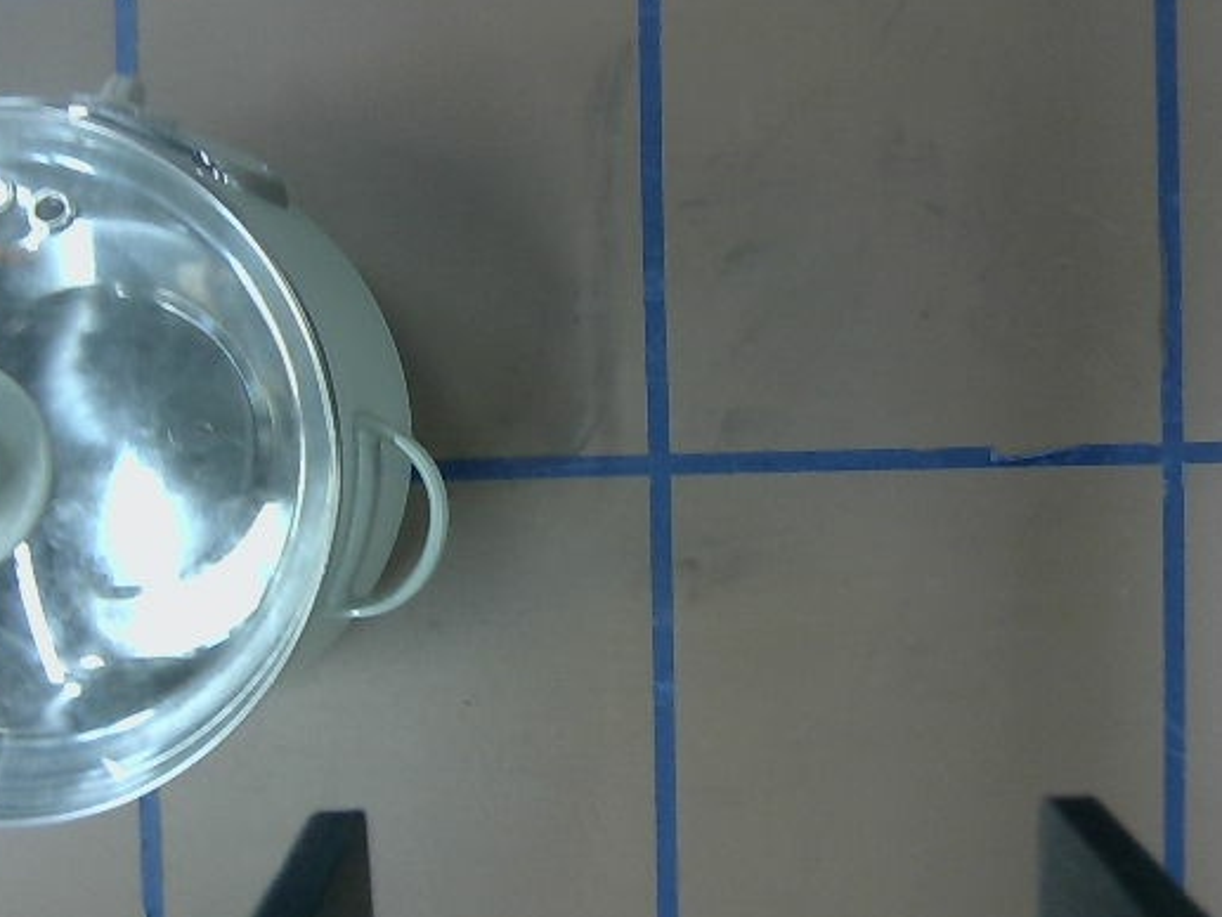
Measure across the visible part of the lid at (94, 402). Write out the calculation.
True span ~ 23.8 cm
Opposite edges: (94, 112), (94, 809)
Span in the image = 809 - 112 = 697 px
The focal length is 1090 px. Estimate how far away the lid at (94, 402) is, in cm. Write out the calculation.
Depth = focal length * true span / span in the image = 1090 * 23.8 / 697 = 37.2 cm
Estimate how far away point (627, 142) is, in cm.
49.8
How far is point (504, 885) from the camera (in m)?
0.518
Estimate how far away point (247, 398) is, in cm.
38.0
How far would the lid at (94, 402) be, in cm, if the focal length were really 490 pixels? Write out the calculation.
Depth = focal length * true span / span in the image = 490 * 23.8 / 697 = 16.7 cm
